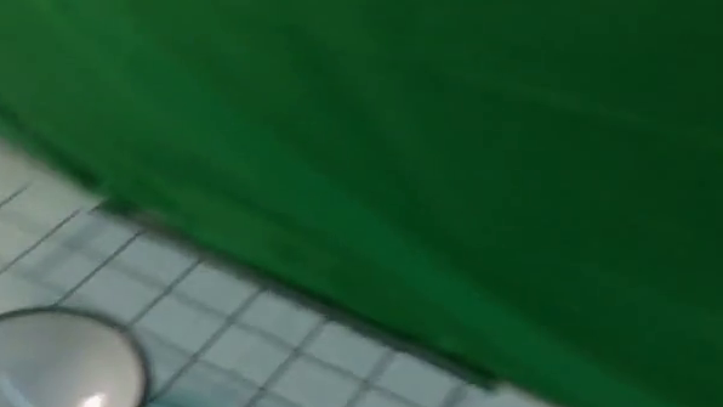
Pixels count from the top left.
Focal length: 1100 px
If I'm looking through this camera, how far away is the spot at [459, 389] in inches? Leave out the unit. 25.4
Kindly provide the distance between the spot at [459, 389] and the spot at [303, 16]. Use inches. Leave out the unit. 9.1
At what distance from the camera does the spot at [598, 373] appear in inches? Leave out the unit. 24.9
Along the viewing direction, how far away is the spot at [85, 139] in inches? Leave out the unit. 28.9
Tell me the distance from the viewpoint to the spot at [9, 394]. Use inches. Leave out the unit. 22.1
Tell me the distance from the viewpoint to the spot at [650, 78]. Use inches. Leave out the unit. 21.6
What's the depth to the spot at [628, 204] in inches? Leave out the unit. 23.0
